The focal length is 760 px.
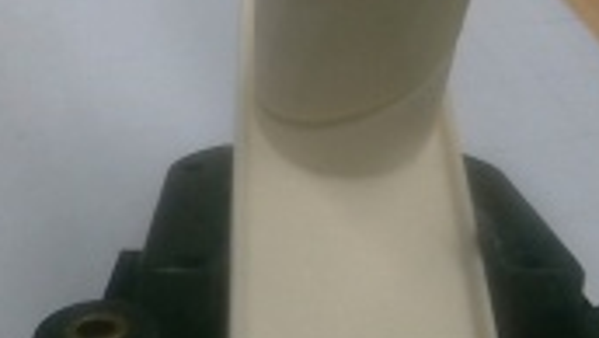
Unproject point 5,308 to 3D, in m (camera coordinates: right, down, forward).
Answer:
(-0.067, 0.032, 0.169)

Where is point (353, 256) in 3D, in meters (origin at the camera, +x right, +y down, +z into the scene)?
(0.006, 0.010, 0.085)

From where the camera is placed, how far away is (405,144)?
0.310 ft

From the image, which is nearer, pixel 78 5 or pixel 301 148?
pixel 301 148

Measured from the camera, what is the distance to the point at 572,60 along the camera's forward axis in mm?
318

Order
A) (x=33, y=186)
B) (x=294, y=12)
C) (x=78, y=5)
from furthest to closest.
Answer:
(x=78, y=5), (x=33, y=186), (x=294, y=12)

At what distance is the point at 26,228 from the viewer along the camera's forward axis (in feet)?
0.604

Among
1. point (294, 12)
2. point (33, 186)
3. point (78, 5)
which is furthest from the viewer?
point (78, 5)

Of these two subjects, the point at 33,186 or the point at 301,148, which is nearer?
the point at 301,148

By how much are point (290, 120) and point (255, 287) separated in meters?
0.023

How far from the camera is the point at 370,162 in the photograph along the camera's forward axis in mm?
93

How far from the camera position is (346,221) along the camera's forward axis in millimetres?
88

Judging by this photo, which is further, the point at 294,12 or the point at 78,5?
the point at 78,5

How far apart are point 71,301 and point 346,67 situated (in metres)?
0.115

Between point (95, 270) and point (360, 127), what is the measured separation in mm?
110

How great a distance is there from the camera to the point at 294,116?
0.095m

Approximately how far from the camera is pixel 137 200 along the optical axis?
0.201 metres

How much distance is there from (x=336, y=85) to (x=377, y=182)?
1.3 cm

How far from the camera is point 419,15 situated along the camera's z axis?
0.273ft

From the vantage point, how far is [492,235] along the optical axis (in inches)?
3.45

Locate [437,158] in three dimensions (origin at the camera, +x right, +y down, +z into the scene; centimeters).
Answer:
(1.7, -0.1, 9.5)

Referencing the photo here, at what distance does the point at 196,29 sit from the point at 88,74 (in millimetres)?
45

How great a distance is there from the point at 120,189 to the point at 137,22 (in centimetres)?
7.0
